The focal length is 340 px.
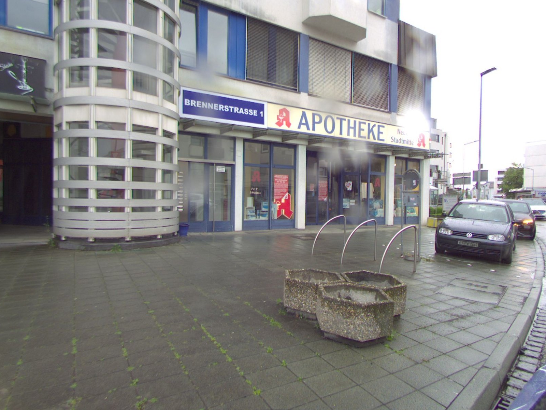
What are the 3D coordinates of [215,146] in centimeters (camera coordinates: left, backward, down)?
(210, -1251, -208)

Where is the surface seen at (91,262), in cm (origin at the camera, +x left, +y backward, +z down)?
(329, -622, 101)

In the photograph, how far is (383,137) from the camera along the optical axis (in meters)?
14.5

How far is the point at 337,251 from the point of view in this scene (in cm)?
811

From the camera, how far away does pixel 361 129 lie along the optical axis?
13764 millimetres

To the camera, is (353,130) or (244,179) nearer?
(244,179)

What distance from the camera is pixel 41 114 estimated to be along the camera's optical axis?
872cm

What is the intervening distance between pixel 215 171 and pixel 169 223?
290cm

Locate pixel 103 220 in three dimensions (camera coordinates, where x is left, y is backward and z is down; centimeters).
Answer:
(365, -736, 32)

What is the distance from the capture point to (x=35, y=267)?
5.74 meters

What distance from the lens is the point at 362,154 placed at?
1492 cm

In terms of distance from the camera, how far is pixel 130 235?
24.9ft

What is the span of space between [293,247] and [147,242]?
341 centimetres

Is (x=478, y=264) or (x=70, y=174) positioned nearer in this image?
(x=478, y=264)

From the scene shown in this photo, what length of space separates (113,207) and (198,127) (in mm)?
3488

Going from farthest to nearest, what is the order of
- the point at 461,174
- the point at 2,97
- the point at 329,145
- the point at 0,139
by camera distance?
1. the point at 461,174
2. the point at 0,139
3. the point at 329,145
4. the point at 2,97

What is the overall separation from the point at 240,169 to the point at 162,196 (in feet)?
9.04

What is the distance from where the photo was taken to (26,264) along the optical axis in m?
5.93

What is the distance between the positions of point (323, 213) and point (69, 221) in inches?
496

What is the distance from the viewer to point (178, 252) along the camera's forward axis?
7.33 meters

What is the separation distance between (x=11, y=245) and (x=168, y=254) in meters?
3.76

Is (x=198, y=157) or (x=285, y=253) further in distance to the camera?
(x=198, y=157)

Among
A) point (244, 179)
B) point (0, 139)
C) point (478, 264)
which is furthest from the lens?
point (0, 139)
